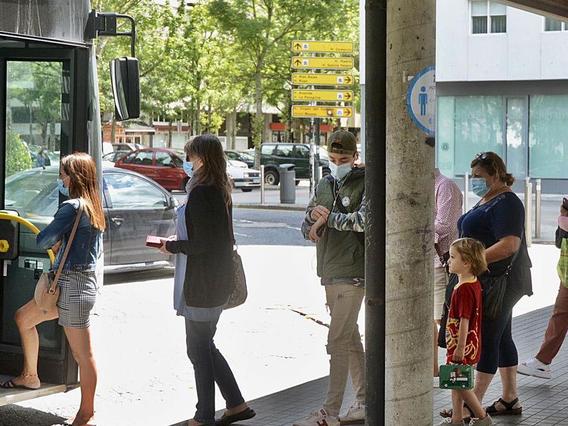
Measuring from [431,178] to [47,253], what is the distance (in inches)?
111

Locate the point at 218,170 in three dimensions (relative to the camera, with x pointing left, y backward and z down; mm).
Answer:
(403, -6150, -259)

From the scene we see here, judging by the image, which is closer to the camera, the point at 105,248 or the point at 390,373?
the point at 390,373

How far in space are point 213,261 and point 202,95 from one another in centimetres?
4302

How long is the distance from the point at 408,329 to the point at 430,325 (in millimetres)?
121

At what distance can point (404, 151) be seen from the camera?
4612mm

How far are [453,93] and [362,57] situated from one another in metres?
3.46

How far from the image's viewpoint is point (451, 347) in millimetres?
5806

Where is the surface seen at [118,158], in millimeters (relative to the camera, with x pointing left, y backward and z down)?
(6033, -36644, -2000)

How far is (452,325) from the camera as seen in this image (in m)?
5.83

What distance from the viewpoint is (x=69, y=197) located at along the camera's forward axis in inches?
249

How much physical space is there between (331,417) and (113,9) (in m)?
21.0

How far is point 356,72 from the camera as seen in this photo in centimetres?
4721

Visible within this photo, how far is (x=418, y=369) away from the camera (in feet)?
15.2

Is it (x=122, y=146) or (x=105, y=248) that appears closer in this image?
(x=105, y=248)

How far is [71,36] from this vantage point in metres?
6.18

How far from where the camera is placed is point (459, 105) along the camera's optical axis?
35512 mm

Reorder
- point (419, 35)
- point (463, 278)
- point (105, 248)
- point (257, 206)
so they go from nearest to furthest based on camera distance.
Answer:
point (419, 35)
point (463, 278)
point (105, 248)
point (257, 206)

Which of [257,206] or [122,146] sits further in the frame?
[122,146]

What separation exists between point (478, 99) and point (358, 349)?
29.9 meters

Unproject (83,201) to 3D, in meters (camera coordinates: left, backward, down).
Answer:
(1.20, -6.04, -0.07)

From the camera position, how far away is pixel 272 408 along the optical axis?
22.9 ft

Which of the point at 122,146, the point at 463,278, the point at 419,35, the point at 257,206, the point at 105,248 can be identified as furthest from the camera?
the point at 122,146
